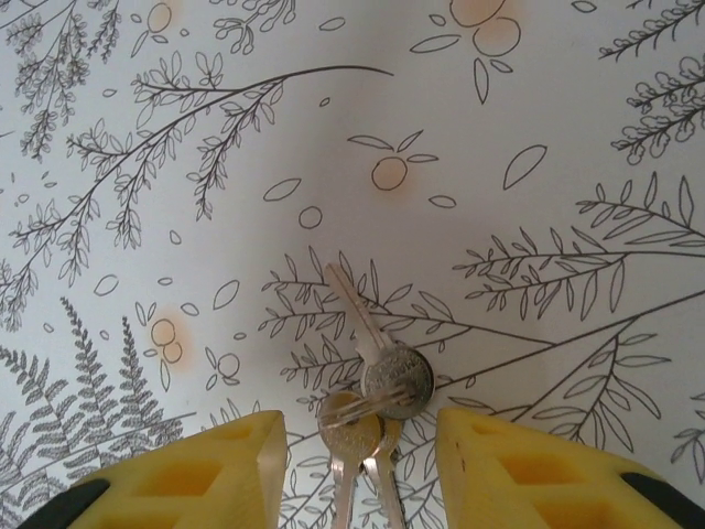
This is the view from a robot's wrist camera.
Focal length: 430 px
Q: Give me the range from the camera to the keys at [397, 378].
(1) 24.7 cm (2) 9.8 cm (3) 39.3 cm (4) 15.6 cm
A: (2) 9.8 cm
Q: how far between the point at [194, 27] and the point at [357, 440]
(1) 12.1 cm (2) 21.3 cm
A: (1) 12.1 cm
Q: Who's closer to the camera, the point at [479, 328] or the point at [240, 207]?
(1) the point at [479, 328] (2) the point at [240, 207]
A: (1) the point at [479, 328]
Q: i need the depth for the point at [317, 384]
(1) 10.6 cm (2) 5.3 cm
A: (1) 10.6 cm
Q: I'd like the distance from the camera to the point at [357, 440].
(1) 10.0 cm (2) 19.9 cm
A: (1) 10.0 cm
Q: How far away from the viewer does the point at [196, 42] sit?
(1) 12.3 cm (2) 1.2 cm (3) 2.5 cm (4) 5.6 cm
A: (1) 12.3 cm
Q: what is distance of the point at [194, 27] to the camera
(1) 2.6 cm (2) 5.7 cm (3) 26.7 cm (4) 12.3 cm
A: (4) 12.3 cm
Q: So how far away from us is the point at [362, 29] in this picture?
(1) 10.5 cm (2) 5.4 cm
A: (1) 10.5 cm
